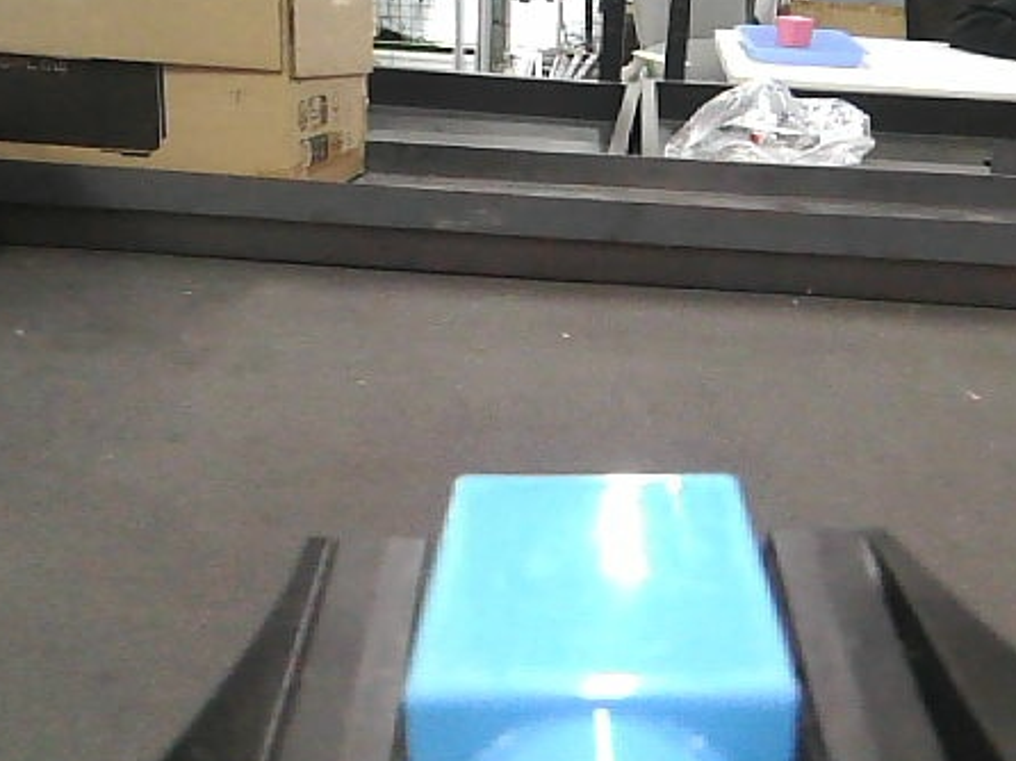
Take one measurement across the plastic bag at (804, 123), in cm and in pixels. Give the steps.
Physical size ≈ 25.3 cm
Opposite edges: (688, 119), (870, 126)
Size in pixels = √((870 - 688)² + (126 - 119)²) = 182 px
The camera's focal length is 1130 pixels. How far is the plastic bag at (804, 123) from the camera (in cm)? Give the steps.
Distance from the camera = focal length × physical size / size in pixels = 1130 × 25.3 / 182 = 157.1 cm
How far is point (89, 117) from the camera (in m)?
0.934
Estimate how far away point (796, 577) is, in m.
0.098
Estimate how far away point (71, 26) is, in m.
0.907
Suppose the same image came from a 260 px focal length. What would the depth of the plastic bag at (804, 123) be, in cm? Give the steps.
Distance from the camera = focal length × physical size / size in pixels = 260 × 25.3 / 182 = 36.1 cm
